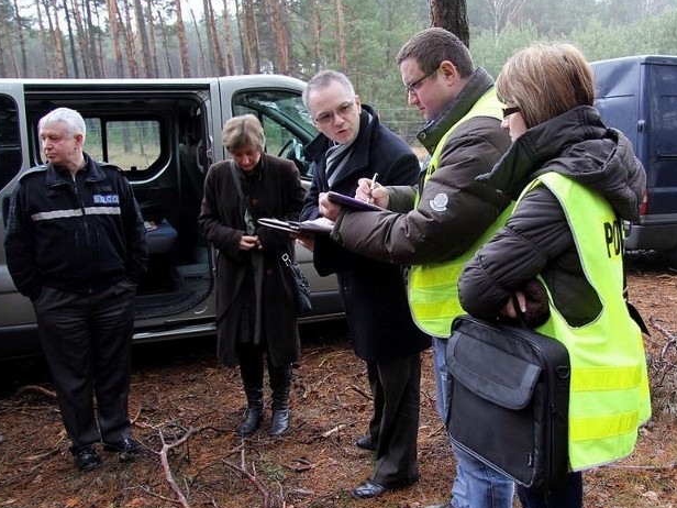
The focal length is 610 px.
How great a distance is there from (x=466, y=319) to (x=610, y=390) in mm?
436

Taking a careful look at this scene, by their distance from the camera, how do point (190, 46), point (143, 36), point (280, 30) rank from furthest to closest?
point (190, 46) > point (143, 36) > point (280, 30)

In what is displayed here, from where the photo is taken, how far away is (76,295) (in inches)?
129

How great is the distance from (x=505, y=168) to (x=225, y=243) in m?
2.11

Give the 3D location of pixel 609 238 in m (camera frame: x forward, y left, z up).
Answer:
(1.66, -0.73, 0.04)

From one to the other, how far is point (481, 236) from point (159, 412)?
289cm

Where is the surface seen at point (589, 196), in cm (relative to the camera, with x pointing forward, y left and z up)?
(159, -65, 15)

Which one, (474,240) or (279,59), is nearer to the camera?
(474,240)

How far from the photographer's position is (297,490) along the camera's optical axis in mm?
3055

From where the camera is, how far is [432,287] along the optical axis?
2.21 m

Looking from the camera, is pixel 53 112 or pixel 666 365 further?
pixel 666 365

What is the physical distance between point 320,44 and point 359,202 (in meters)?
26.0

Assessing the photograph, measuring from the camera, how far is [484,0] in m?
48.8

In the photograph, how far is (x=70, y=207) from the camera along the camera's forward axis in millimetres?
3227

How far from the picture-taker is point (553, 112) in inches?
65.8

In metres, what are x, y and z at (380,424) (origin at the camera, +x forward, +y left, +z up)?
(3.01, -0.21, -0.84)

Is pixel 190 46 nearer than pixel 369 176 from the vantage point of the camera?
No

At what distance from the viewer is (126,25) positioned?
27.3 metres

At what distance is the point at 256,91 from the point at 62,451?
2.74 m

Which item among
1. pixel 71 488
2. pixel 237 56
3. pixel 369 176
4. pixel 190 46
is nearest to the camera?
pixel 369 176

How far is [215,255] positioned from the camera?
14.7 ft

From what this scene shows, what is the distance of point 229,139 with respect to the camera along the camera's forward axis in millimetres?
3410

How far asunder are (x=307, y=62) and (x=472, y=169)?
2735 cm
